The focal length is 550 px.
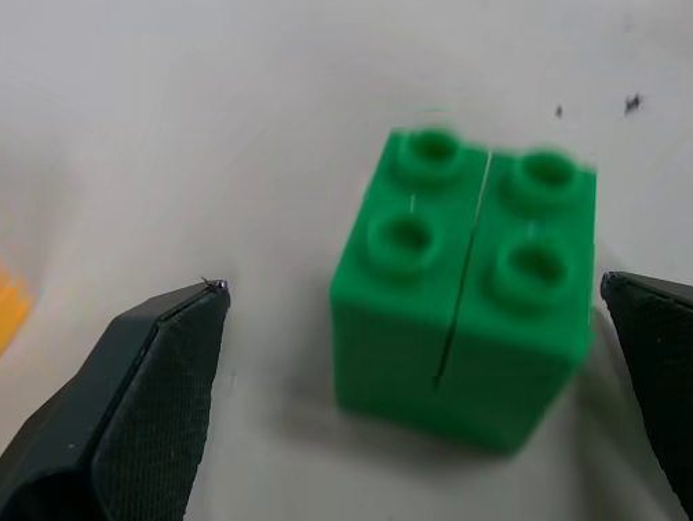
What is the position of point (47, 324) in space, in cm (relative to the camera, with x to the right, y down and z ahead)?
(-5.8, 1.2, 10.7)

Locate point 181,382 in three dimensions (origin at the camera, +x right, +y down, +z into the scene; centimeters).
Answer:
(-2.3, 1.7, 7.8)

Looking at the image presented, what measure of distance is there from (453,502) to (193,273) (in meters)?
0.066

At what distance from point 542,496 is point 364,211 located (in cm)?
5.3

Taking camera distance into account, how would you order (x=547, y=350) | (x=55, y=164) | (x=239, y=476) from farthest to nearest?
(x=55, y=164), (x=239, y=476), (x=547, y=350)

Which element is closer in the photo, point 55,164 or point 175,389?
point 175,389

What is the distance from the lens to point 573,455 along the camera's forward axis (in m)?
0.088

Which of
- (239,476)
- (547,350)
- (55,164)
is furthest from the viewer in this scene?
(55,164)

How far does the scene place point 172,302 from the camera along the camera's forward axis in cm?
8.5

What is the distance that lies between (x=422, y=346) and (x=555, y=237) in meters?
0.023

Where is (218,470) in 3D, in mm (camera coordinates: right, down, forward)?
(-21, 34, 88)

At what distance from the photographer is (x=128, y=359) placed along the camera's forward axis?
2.67 inches

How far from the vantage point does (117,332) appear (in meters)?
0.074

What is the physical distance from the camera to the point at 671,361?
0.252ft

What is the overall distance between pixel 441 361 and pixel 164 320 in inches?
1.54

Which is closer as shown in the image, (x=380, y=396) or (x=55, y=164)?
(x=380, y=396)

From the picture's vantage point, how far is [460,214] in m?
0.078

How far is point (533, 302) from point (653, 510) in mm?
45

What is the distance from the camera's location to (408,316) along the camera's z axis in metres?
0.069

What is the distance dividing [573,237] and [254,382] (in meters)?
0.059

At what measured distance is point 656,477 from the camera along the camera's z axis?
0.280 ft

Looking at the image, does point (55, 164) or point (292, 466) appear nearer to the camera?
point (292, 466)

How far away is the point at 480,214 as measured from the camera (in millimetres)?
78
